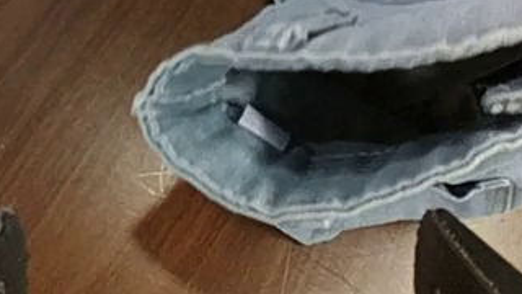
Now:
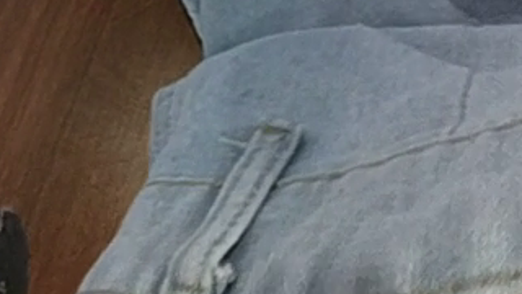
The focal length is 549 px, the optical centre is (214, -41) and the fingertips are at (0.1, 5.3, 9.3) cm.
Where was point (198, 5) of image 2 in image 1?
out of view
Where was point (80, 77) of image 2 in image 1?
[169, 29]
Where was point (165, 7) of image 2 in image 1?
out of view
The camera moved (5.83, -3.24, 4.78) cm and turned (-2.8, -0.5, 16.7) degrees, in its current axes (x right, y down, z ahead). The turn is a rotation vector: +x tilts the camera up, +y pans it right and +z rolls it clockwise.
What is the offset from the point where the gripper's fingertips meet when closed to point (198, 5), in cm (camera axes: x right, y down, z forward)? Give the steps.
Match in image 1: out of view, so can't triangulate
Depth by eye ≈ 28.7 cm
Right of the camera = (x − centre x) × depth ÷ focal length = (198 − 214) × 28.7 ÷ 549 = -0.8 cm
Down from the camera = (y − centre y) × depth ÷ focal length = (5 − (-41)) × 28.7 ÷ 549 = 2.4 cm
From the fingertips = (right, down, depth) − fingertips = (-0.8, 2.4, 28.7) − (0.1, 5.3, 9.3) = (-0.9, -2.9, 19.4) cm
Would closing now pinch that exact spot? no
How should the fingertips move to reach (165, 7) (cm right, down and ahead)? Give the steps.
Match in image 1: out of view, so can't triangulate
Depth by eye ≈ 30.1 cm
Right of the camera = (x − centre x) × depth ÷ focal length = (165 − 214) × 30.1 ÷ 549 = -2.7 cm
Down from the camera = (y − centre y) × depth ÷ focal length = (7 − (-41)) × 30.1 ÷ 549 = 2.6 cm
From the fingertips = (right, down, depth) − fingertips = (-2.7, 2.6, 30.1) − (0.1, 5.3, 9.3) = (-2.8, -2.7, 20.8) cm
Would closing now pinch that exact spot? no
